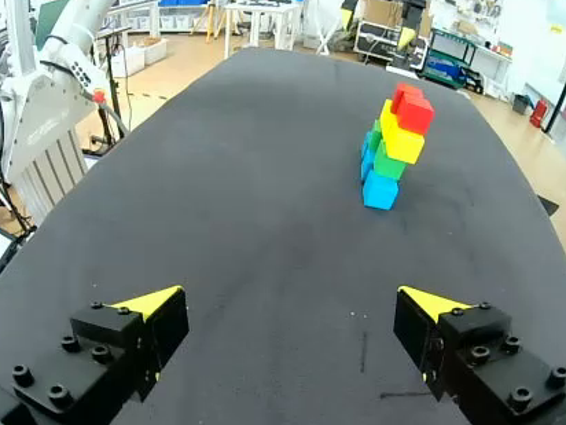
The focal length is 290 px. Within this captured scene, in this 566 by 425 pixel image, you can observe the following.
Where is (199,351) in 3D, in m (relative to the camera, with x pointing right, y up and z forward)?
(-0.060, -0.100, 0.186)

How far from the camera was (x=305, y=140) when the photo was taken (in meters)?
0.393

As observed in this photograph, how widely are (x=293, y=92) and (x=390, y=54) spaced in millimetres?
3538

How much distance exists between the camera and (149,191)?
295 millimetres

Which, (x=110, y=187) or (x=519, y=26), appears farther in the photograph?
(x=519, y=26)

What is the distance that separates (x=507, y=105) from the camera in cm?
336.9

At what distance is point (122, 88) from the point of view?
2.401m

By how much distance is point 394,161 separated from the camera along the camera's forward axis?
0.925ft

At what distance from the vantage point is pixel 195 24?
12.945 ft

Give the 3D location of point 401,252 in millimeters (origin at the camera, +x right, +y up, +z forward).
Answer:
(115, -40, 265)

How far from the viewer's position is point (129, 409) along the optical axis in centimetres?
14.5

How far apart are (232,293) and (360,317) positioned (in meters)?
0.103

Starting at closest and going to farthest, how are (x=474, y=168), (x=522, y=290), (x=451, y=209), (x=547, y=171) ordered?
1. (x=522, y=290)
2. (x=451, y=209)
3. (x=474, y=168)
4. (x=547, y=171)

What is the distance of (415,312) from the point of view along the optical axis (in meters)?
0.084

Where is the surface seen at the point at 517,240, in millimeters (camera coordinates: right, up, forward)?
(298, -42, 283)

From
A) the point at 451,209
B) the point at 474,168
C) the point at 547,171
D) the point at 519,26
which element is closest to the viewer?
the point at 451,209

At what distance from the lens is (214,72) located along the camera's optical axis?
1.867 feet

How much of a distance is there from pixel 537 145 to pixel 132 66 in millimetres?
4918

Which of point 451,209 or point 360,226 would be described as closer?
point 360,226

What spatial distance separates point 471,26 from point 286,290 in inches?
194.76

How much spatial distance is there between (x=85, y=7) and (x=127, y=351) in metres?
0.769

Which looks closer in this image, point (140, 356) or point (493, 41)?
point (140, 356)
